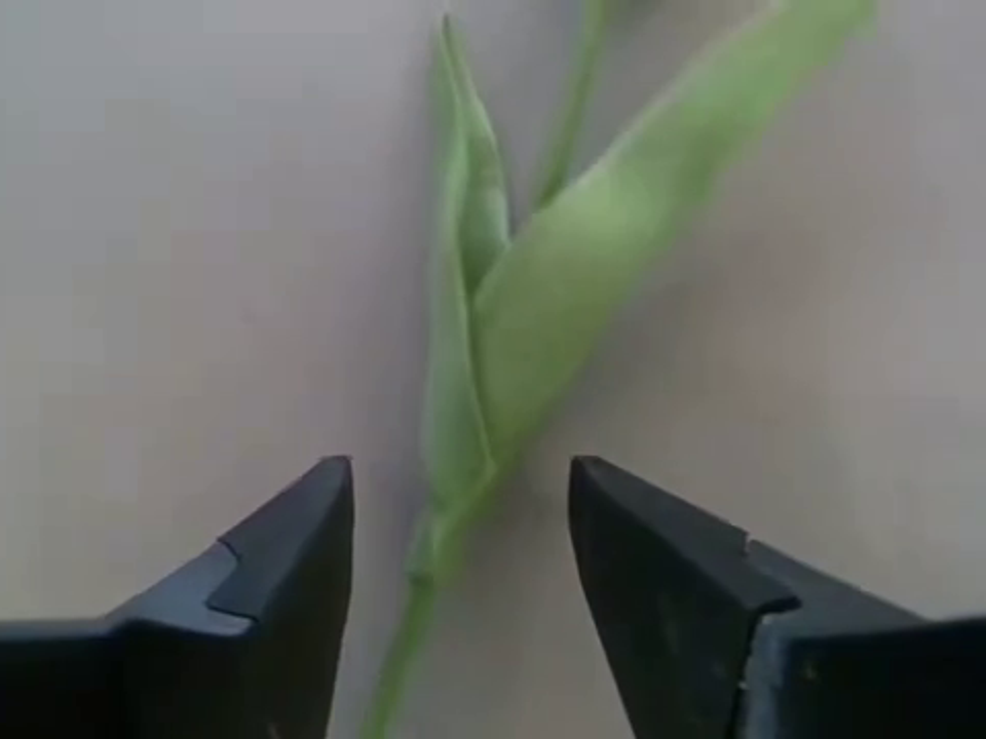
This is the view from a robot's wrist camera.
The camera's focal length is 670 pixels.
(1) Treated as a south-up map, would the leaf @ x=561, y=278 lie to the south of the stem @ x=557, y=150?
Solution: no
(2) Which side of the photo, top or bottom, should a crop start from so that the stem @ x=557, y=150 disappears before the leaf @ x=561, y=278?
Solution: top
